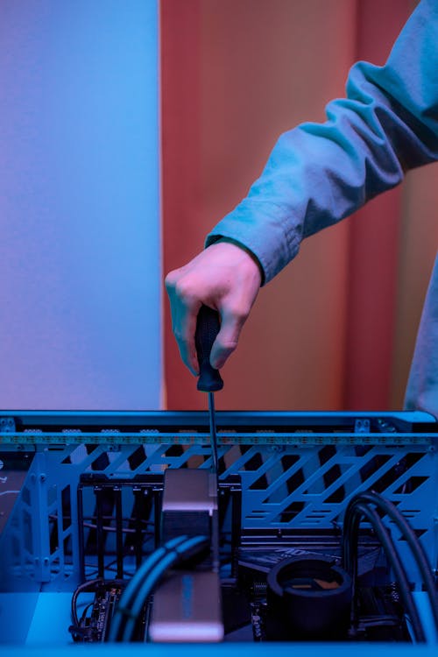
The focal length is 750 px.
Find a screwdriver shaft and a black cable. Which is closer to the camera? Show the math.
Screwdriver shaft: at (213, 432), depth ≈ 80.8 cm
Black cable: at (392, 557), depth ≈ 67.6 cm
Comparison: 67.6 < 80.8
Closer to the camera: black cable
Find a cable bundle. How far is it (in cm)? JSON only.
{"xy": [150, 582], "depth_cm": 61.2}
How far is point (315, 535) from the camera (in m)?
0.875
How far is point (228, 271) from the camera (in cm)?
84.1
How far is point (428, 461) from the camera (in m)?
0.870
